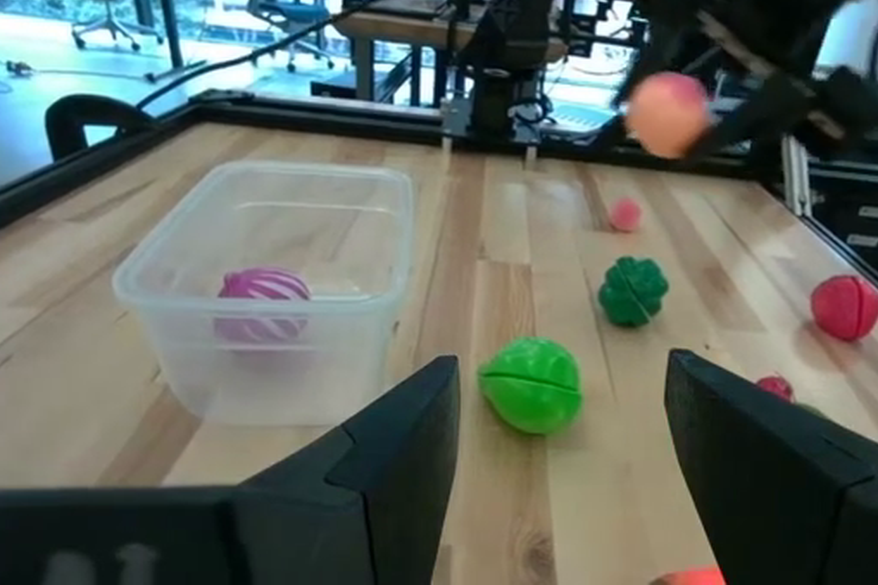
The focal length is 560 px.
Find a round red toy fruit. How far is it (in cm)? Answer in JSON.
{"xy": [844, 306], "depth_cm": 41.4}
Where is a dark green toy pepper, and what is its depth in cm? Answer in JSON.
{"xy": [632, 290], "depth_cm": 38.6}
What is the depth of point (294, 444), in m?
0.280
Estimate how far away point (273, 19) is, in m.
3.708
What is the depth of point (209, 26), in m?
3.746
